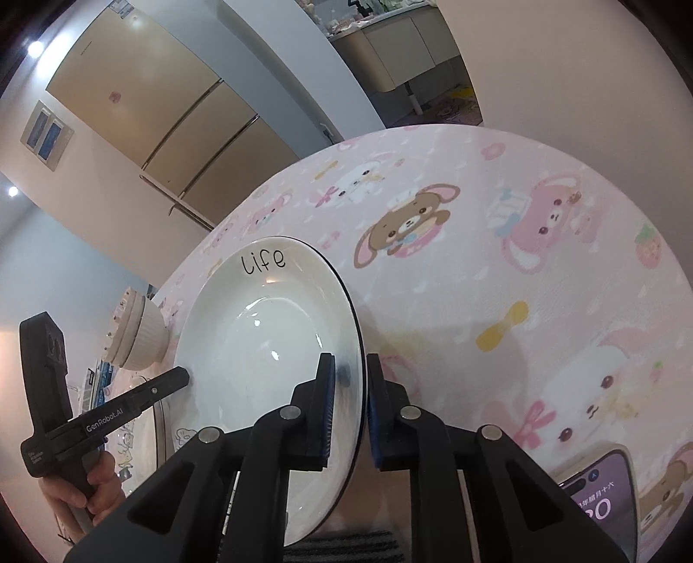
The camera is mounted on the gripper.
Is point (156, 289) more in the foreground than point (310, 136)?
no
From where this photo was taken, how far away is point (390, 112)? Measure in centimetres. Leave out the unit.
153.2
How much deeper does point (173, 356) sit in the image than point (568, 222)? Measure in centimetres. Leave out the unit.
17.8
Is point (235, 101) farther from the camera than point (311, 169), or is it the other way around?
point (235, 101)
